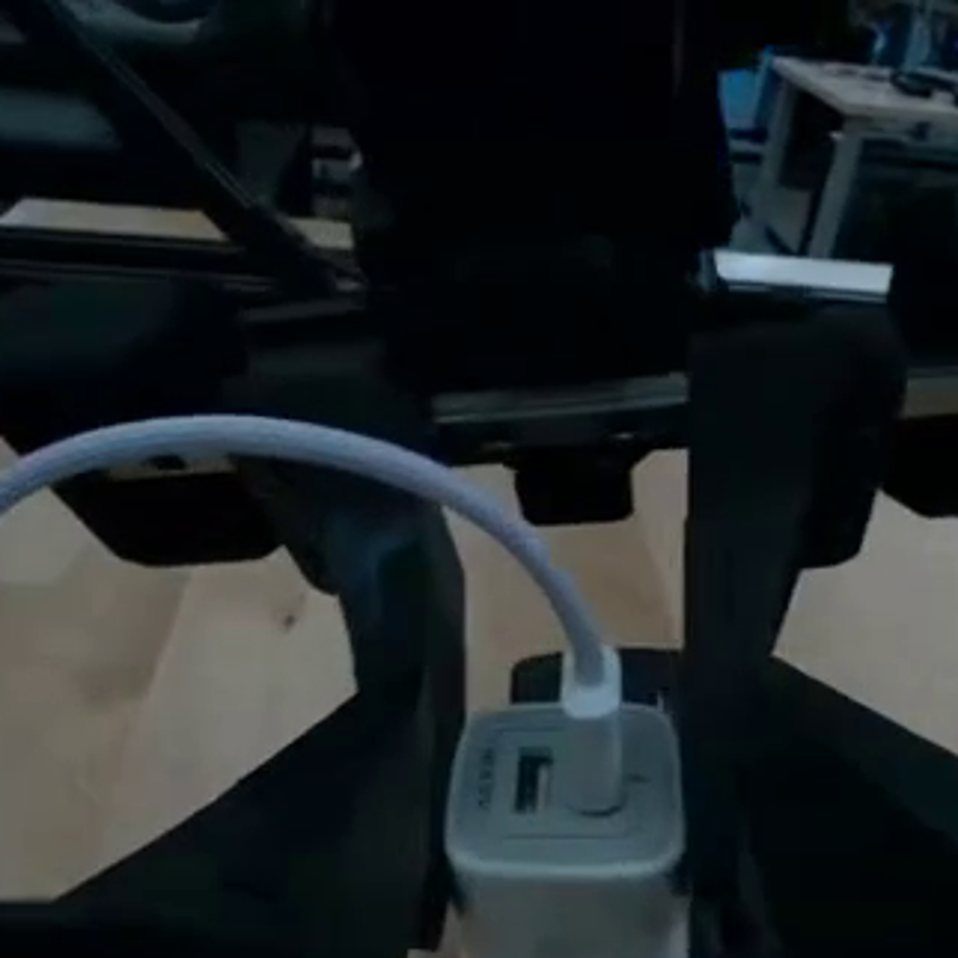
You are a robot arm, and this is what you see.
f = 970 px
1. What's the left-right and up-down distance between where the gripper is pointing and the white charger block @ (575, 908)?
right: 0.001 m / down: 0.027 m
